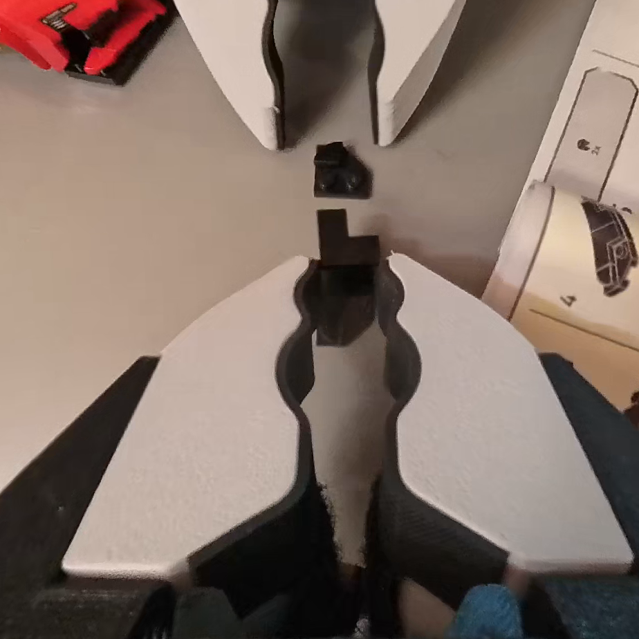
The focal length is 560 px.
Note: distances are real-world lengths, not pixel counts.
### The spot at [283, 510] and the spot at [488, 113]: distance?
They're about 0.144 m apart.

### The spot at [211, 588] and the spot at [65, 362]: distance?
They're about 0.114 m apart.

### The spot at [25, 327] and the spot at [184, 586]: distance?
They're about 0.126 m apart.

